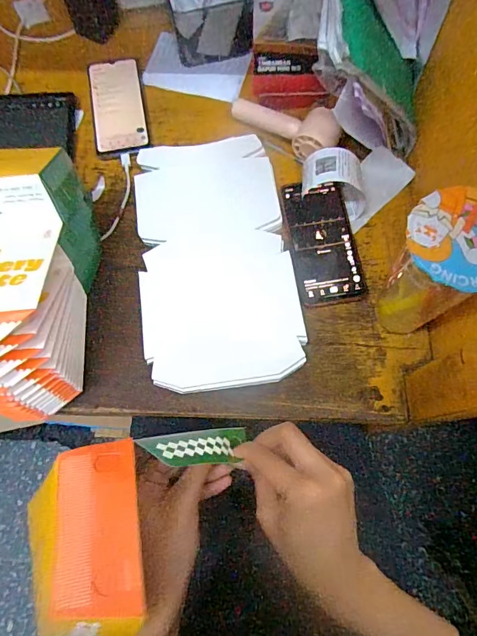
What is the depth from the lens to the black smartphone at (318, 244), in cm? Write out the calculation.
Edge pixels: (299, 183), (327, 304)
Physical size across the view: about 15.3 cm
Apparent size = sqrt((327 - 299)^2 + (304 - 183)^2) = 124 px
Focal length: about 410 px
Distance from the camera = focal length * physical size / apparent size = 410 * 15.3 / 124 = 50.6 cm
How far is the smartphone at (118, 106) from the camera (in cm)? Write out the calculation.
Edge pixels: (109, 61), (122, 152)
Physical size across the view: about 13.0 cm
Apparent size = sqrt((122 - 109)^2 + (152 - 61)^2) = 92 px
Distance from the camera = focal length * physical size / apparent size = 410 * 13.0 / 92 = 57.9 cm
